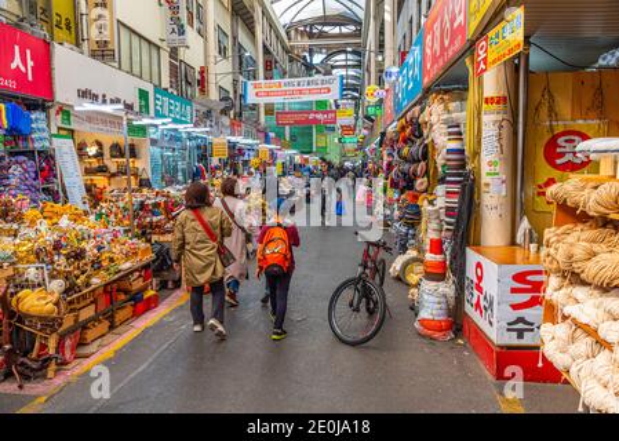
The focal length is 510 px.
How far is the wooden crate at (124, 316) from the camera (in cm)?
672.3
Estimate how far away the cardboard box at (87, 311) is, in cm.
580.7
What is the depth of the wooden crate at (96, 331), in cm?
598.0
